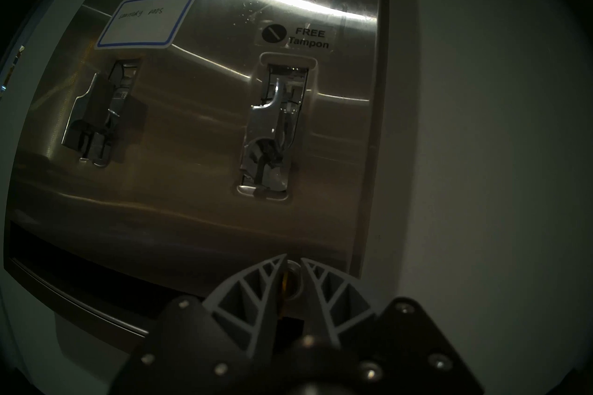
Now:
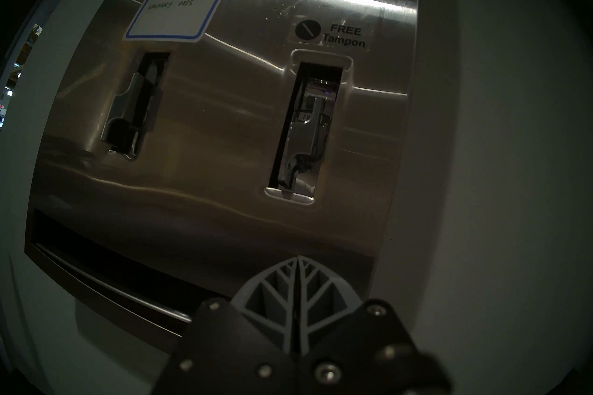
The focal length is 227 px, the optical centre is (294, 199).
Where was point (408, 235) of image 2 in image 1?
[396, 229]
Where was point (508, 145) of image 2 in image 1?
[496, 128]
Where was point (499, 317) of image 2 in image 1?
[503, 312]
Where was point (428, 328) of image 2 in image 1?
hidden
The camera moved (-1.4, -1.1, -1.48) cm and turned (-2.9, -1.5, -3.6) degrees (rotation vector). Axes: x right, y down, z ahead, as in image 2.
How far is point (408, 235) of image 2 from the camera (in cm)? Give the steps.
Same point in image 1: (396, 229)
Lens distortion: small
Corrected for the turn = (396, 229) rotated by (2.9, 1.5, 3.6) degrees = (401, 224)
Parallax in y = 224 − 235 = -11 px
Pixels from centre = 224 − 199 = 25 px
Depth = (focal length × move down − pixels from centre × move ahead) ÷ parallax = (227 × (-1.1) − 25 × (-1.48)) ÷ (-11) = (-249.7 − (-37)) ÷ (-11) = -212.7 ÷ (-11) = 19.3 cm
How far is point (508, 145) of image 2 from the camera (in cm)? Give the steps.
Same point in image 1: (496, 128)
Lens distortion: too large to triangulate
Estimated depth ≈ 18.9 cm
